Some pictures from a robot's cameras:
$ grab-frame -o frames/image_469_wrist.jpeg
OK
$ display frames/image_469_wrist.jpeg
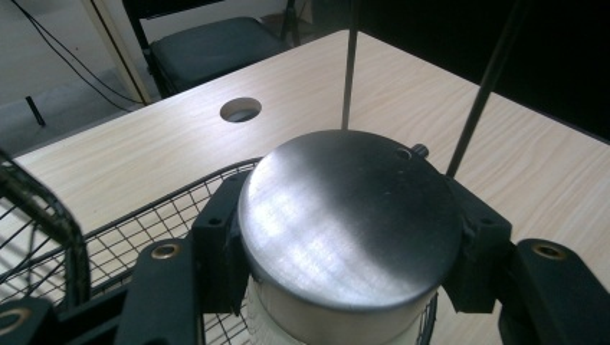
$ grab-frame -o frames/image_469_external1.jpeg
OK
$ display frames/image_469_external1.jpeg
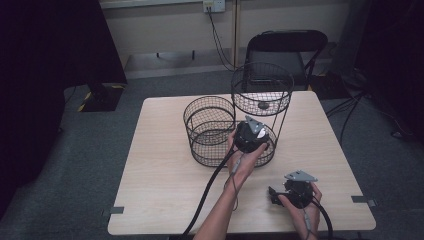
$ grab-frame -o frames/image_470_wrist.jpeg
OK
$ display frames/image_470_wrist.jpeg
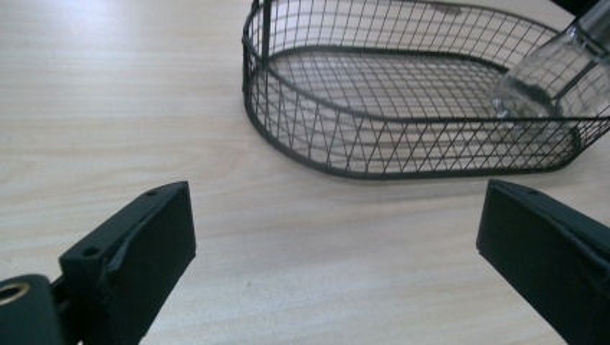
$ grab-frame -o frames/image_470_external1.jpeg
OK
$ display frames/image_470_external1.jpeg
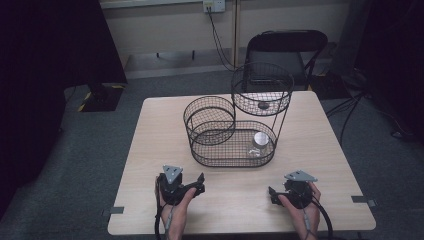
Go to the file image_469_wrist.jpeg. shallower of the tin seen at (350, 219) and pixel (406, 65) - The tin seen at (350, 219).
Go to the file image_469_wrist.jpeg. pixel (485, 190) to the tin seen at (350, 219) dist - 10.2 inches.
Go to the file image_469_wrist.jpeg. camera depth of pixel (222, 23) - 40.7 inches.
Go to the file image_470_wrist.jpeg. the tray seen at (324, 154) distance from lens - 8.9 inches.
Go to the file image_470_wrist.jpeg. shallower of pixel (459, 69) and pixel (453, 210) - Pixel (453, 210).
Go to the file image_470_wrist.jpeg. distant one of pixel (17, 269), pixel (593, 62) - Pixel (593, 62).
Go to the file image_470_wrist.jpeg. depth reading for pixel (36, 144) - 7.8 inches.
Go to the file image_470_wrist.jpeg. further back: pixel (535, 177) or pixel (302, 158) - Pixel (535, 177).
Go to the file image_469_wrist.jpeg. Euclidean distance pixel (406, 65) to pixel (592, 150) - 8.8 inches.
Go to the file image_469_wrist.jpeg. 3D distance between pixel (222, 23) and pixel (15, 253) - 37.9 inches.
